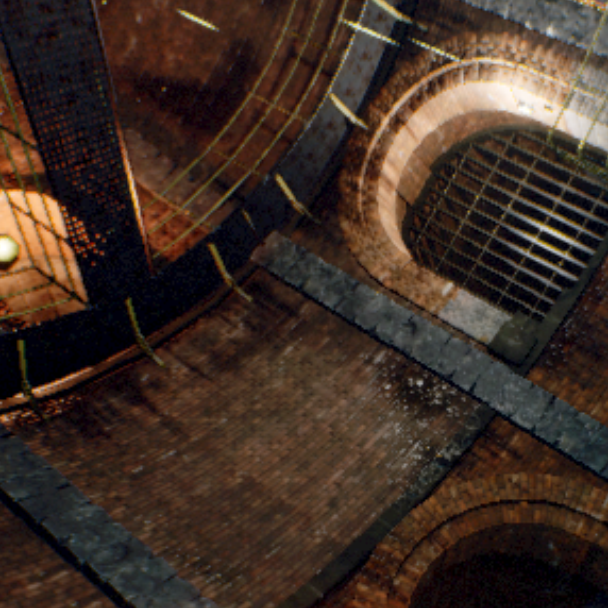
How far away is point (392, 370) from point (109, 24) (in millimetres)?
8371

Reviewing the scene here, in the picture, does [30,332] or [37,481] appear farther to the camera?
[30,332]

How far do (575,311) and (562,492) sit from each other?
295 cm

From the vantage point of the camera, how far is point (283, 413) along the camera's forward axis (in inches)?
410

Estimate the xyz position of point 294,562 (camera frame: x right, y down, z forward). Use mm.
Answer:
(-114, 3264, 8331)

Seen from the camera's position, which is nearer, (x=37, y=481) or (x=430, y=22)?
(x=37, y=481)

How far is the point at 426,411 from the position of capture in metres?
10.1

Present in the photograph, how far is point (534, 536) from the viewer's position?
878cm

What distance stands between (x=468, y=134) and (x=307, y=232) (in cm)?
455

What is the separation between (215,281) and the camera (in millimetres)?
12164

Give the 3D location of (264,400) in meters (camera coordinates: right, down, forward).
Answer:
(-0.53, 1.53, 10.64)

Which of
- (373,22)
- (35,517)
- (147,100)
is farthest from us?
(147,100)

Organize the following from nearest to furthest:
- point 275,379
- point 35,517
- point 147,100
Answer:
point 35,517 < point 275,379 < point 147,100

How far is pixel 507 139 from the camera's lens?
14923 mm

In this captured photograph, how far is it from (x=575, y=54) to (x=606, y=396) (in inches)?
211

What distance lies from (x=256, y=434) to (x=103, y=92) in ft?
15.3

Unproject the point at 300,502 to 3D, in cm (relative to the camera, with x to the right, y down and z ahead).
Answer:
(-2, 273, 913)

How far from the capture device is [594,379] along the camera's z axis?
955 cm

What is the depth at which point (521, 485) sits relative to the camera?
348 inches

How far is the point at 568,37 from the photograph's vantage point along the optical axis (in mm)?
10676

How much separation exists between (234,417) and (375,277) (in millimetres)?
3279

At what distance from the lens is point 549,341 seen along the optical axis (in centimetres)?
1003
